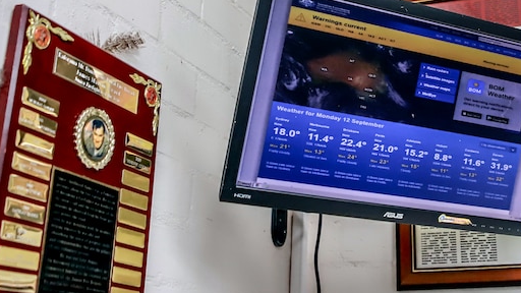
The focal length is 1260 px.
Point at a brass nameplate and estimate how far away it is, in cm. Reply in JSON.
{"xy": [96, 80], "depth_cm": 193.8}
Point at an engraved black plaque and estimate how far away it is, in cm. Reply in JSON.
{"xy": [77, 251], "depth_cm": 185.4}
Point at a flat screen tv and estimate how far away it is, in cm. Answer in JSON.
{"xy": [391, 111], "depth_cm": 219.3}
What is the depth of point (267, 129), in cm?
210.5
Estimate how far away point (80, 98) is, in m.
1.898
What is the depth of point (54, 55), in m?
1.857
